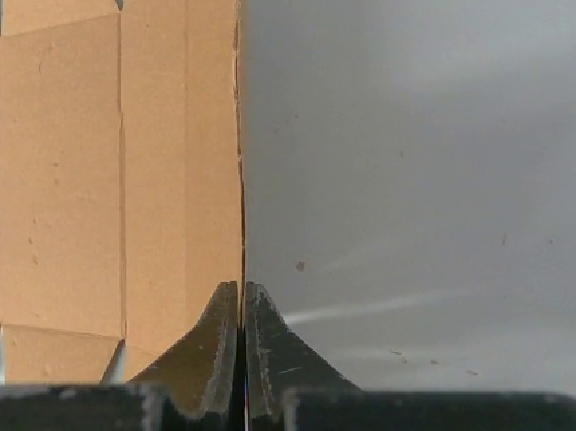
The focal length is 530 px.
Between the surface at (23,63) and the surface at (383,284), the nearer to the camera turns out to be the surface at (383,284).
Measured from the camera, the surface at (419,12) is 24.7 centimeters away.
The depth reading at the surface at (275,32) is 26.6 centimeters.
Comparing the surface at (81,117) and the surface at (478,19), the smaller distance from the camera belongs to the surface at (478,19).
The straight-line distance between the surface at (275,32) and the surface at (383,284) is 13.3 centimeters.
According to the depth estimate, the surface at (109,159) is 27.2 centimeters from the camera.
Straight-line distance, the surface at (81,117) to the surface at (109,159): 3.1 centimeters.
